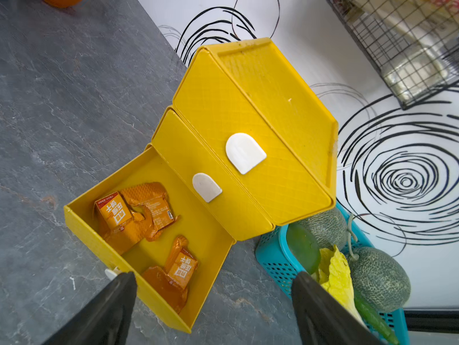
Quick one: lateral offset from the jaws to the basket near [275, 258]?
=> Right: 10.6 centimeters
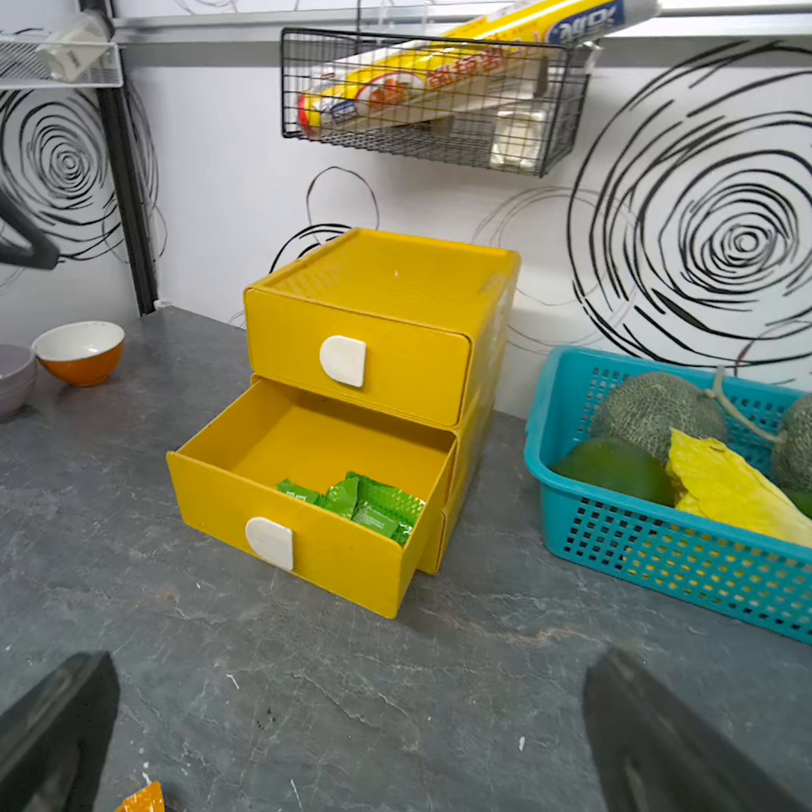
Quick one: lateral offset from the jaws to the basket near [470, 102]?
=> Right: 9.9 centimeters
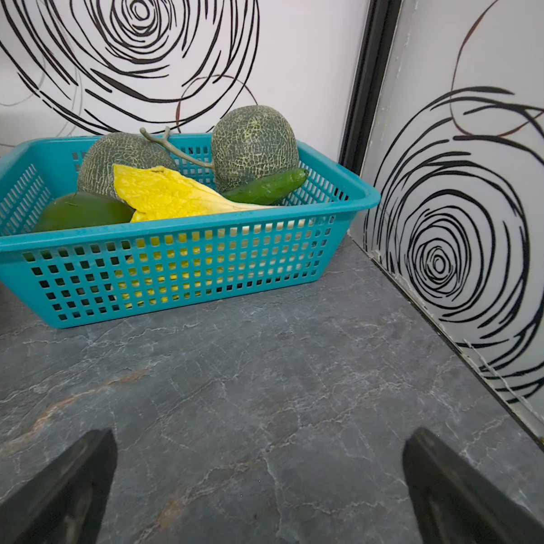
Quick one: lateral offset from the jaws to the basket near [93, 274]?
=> Left: 13.3 centimeters
